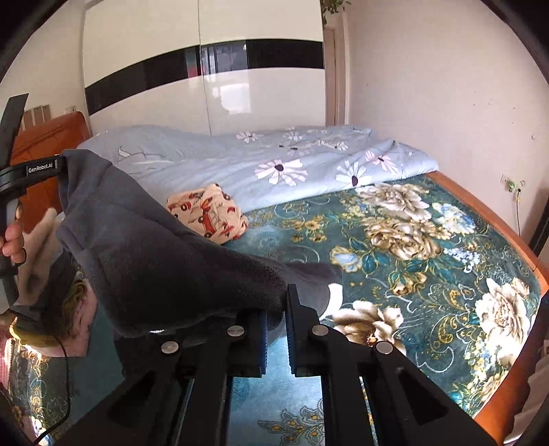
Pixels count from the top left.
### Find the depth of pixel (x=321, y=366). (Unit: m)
0.063 m.

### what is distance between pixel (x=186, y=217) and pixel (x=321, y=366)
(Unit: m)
0.576 m.

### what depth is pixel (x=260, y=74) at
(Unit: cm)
131.3 cm.

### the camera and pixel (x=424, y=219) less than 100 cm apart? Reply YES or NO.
YES.

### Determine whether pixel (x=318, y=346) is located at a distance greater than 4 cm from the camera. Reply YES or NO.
YES.

